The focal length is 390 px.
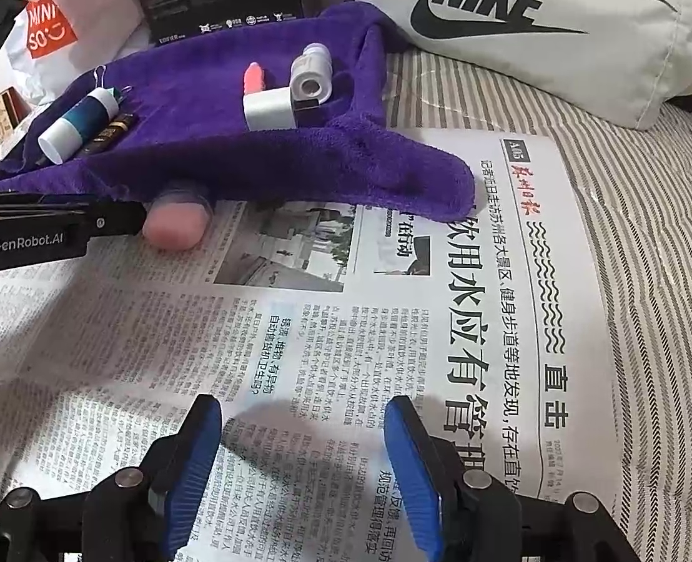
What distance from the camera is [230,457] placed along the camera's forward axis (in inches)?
4.65

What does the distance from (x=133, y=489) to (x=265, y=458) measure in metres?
0.06

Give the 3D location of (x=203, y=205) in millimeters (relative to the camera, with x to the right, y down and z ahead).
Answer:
(-74, -41, 190)

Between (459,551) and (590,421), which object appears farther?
(590,421)

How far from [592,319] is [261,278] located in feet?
0.48

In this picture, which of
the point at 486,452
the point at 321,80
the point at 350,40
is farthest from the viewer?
the point at 350,40

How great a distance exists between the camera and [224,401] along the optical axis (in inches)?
5.19

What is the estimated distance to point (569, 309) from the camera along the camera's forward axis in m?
0.14

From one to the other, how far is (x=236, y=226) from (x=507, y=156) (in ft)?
0.50

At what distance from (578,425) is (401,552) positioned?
3.00 inches

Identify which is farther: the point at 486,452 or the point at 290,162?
the point at 290,162

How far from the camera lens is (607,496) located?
9.6cm

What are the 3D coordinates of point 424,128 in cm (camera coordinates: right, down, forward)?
(5.1, -9.6, 22.7)

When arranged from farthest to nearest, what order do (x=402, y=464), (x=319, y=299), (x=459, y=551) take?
(x=319, y=299) > (x=402, y=464) > (x=459, y=551)

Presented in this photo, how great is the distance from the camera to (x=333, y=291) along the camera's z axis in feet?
0.53

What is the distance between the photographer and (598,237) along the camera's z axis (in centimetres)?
16.8

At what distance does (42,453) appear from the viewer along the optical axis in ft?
0.38

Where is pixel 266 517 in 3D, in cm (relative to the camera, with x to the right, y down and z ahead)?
(-2.4, 7.7, 10.6)

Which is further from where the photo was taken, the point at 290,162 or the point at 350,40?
the point at 350,40

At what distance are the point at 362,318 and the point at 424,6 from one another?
0.27 metres

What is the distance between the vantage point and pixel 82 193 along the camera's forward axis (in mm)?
203

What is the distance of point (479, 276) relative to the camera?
15.8 centimetres

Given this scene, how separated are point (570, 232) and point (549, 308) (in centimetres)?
4.8
